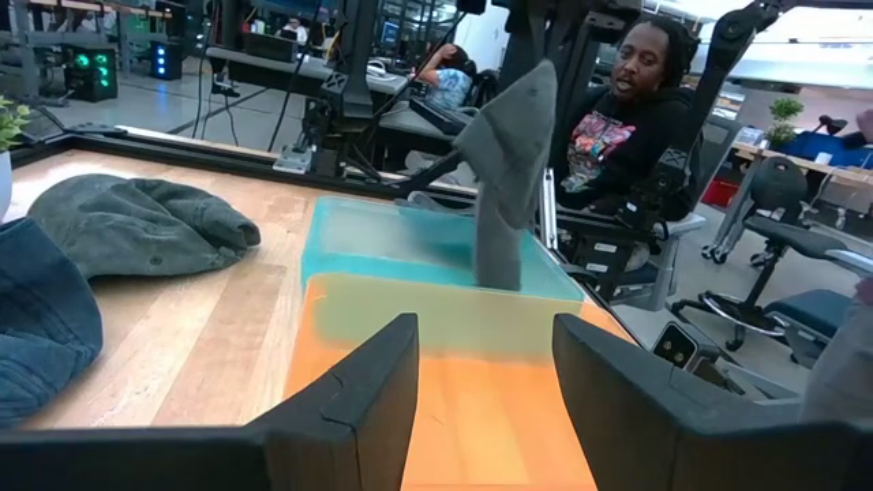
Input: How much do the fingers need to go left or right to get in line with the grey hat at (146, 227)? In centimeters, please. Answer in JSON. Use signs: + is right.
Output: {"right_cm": -28.1}
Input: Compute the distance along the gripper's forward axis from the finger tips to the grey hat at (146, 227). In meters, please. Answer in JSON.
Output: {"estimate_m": 0.288}
